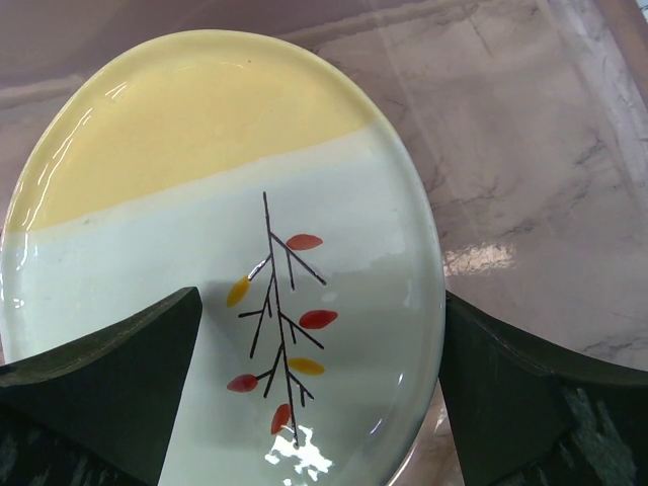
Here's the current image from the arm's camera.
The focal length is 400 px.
the plate at pixel x=219, y=162 distance (gripper tips) (m) ... 0.07
